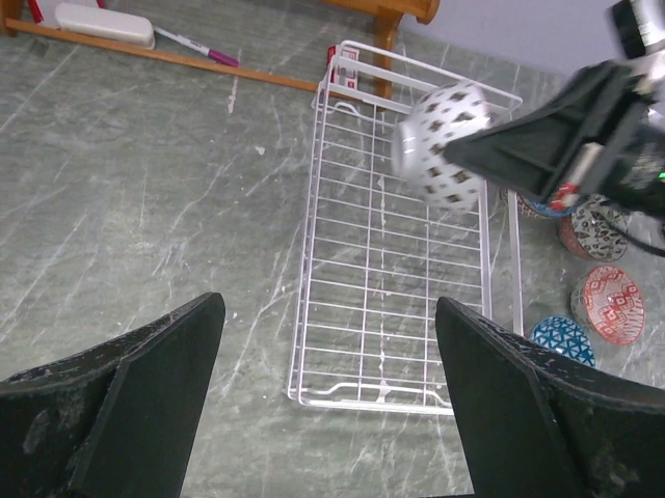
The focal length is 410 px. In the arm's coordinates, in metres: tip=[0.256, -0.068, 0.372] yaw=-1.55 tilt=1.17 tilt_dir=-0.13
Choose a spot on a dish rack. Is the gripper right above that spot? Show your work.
Dish rack: at (384, 254)
Where the gripper would land: (238, 346)
Offset right in the image ≈ 0.192 m
Offset up in the image ≈ 0.128 m
Image right, in the arm's axes = (cos(yaw), sin(yaw)) = (cos(-1.55), sin(-1.55)) = (0.021, -1.000)
Image up, in the arm's axes = (-sin(yaw), cos(yaw)) = (1.000, 0.021)
Move = offset right × image right + offset up × image up = 0.192 × (0.021, -1.000) + 0.128 × (1.000, 0.021) = (0.132, -0.189) m
Goal = tip + move = (0.256, -0.068) + (0.132, -0.189) = (0.388, -0.257) m
Distance to move = √(0.132² + (-0.189)²) = 0.231 m
Lined up (within 0.02 m)? 0.231 ≥ 0.02, so no
